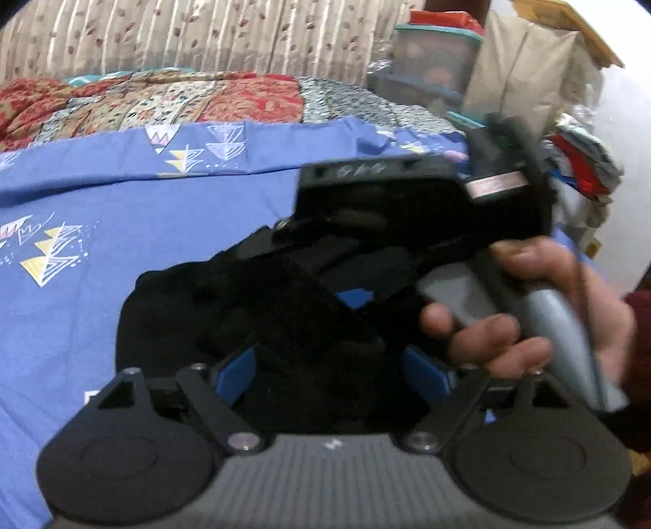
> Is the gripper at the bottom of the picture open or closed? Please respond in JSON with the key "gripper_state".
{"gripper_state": "open"}
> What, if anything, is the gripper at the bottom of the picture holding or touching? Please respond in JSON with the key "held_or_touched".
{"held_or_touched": "black cloth"}
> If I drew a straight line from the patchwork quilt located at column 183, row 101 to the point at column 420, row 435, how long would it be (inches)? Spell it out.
Twenty-nine inches.
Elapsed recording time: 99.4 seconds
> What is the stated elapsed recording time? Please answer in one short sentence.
The elapsed recording time is 99.4 seconds.
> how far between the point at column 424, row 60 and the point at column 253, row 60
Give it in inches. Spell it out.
Thirty inches.
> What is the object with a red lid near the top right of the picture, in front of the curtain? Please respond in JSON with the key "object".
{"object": "translucent plastic storage container"}
